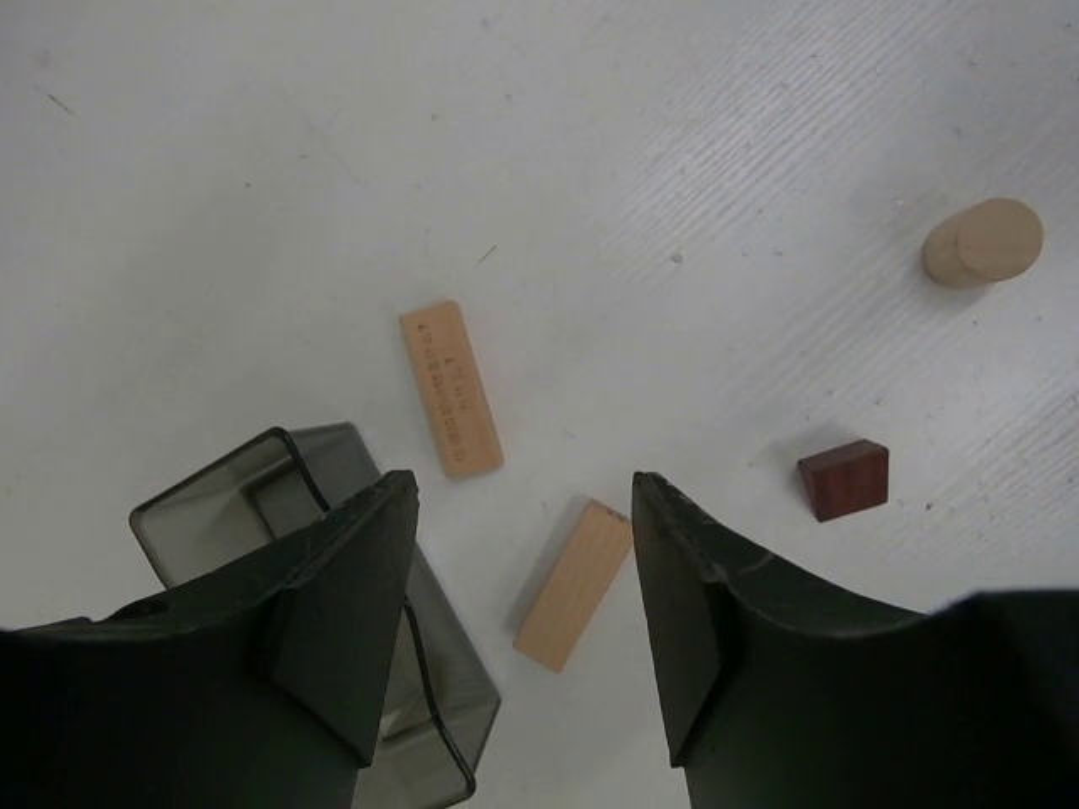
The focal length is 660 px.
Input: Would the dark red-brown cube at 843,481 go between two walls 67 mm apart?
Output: yes
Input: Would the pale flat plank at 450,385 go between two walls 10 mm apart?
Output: no
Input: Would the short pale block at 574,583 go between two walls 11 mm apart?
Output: no
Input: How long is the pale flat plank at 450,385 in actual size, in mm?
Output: I'd say 77 mm.
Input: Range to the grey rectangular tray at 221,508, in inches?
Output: Maybe 11.9 in.
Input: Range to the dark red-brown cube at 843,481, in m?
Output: About 0.259 m.
